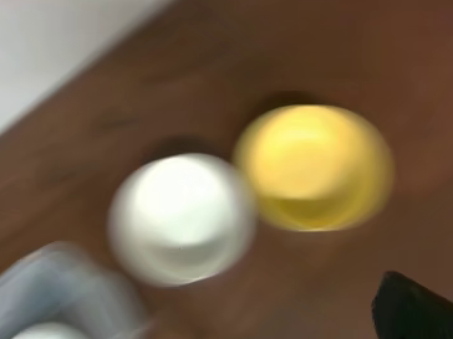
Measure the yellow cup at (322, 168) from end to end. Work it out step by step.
Real size ≈ 14.5 cm
Edge pixels: (240, 168), (391, 168)
Size in the image = 391 − 240 = 151 px
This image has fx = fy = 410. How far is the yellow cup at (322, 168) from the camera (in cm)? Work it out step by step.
Depth = focal length × real size / size in the image = 410 × 14.5 / 151 = 39.4 cm
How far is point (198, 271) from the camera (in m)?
0.404
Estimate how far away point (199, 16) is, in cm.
47.7
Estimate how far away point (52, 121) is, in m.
0.482
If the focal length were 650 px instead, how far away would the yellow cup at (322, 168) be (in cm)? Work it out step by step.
Depth = focal length × real size / size in the image = 650 × 14.5 / 151 = 62.4 cm
